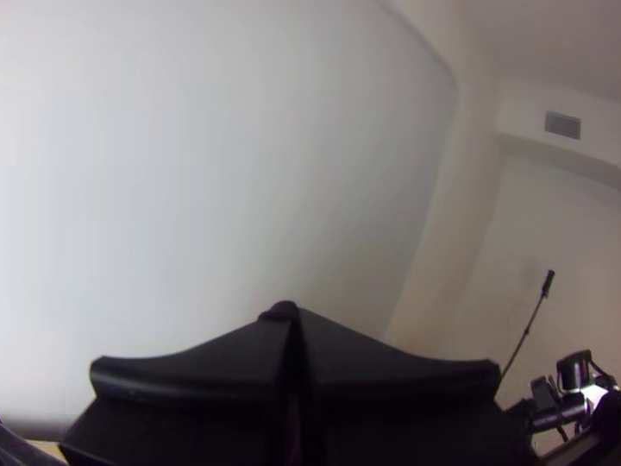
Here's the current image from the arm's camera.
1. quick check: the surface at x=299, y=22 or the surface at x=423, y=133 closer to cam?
The surface at x=299, y=22 is in front.
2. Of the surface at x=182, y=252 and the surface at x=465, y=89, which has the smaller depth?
The surface at x=182, y=252 is the nearer one.
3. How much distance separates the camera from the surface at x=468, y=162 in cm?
The surface at x=468, y=162 sits about 121.8 centimetres away.
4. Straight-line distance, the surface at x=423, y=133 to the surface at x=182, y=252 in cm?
About 85.4 centimetres, straight-line.
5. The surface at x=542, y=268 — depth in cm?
It's 147.8 centimetres away.
